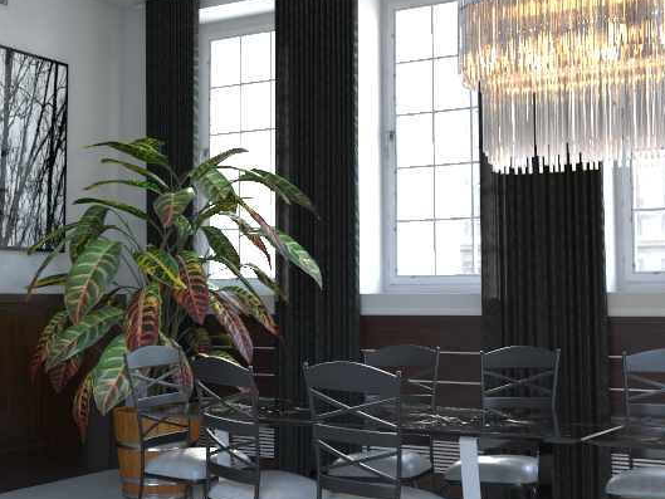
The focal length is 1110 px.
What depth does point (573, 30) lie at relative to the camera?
4.14 meters

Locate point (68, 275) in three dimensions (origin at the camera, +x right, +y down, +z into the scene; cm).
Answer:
(-148, 15, 625)

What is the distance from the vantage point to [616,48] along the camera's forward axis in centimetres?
407

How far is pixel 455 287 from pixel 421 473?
206cm

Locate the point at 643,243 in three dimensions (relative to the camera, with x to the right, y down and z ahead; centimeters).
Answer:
(176, -4, 636)

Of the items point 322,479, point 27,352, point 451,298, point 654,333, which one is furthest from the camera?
point 27,352

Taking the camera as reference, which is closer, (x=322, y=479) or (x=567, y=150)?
(x=322, y=479)

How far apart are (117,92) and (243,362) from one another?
2.21 meters

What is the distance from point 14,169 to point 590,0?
4155 mm

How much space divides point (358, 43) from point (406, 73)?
39 cm

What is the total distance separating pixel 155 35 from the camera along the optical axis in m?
7.78

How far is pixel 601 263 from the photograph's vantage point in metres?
6.04

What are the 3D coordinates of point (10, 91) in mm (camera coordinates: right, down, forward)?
(-2033, -1001, 6977)

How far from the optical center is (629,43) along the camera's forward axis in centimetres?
402

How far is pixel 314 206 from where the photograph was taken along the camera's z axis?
699cm

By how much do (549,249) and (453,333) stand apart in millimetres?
788

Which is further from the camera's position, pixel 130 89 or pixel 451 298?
pixel 130 89

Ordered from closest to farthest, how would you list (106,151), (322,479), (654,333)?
(322,479), (654,333), (106,151)

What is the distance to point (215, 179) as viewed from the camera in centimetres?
735

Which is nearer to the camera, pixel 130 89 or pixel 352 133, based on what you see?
pixel 352 133

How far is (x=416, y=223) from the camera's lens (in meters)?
7.14

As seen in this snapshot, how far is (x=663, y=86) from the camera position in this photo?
158 inches

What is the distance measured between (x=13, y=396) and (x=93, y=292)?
125 centimetres
